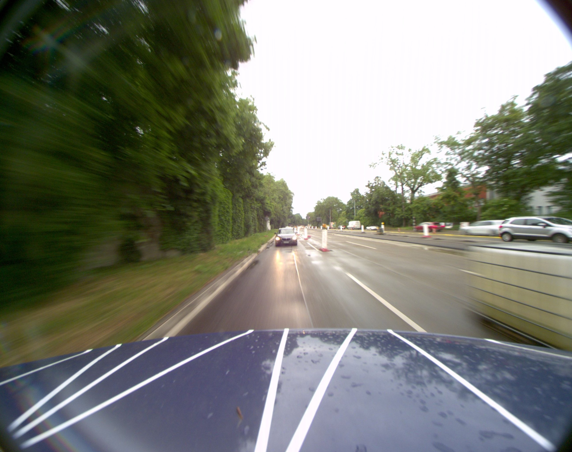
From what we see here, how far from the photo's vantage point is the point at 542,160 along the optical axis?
20.5m

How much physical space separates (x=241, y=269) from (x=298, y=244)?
11.6m

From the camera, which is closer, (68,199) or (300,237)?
(68,199)

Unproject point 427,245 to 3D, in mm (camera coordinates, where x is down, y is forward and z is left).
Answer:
(1207, 14026, -9789)

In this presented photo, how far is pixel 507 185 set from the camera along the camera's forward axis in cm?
2331

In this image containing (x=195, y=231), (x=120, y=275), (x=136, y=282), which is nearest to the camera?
(x=136, y=282)

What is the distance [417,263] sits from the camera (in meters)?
8.40

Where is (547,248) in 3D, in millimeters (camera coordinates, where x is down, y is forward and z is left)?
(1083, 10984, -14236)

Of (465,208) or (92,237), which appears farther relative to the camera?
(465,208)

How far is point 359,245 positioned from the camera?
52.2ft

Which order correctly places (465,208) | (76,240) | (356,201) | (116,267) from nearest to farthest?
(76,240)
(116,267)
(465,208)
(356,201)

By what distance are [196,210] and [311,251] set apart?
7.45m

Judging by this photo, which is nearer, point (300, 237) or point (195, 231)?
point (195, 231)

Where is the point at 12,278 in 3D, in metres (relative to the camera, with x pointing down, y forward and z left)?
(0.89, 3.55, 4.86)

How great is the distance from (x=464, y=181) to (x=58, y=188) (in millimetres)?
39424

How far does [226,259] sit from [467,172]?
33987mm

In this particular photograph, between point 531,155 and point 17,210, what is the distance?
3137cm

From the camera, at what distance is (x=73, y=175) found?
12.8 ft

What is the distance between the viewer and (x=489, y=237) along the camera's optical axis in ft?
47.0

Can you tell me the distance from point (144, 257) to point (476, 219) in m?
38.9

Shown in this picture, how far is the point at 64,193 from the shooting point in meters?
2.55

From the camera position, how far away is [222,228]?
50.2ft

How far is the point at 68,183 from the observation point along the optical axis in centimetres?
301
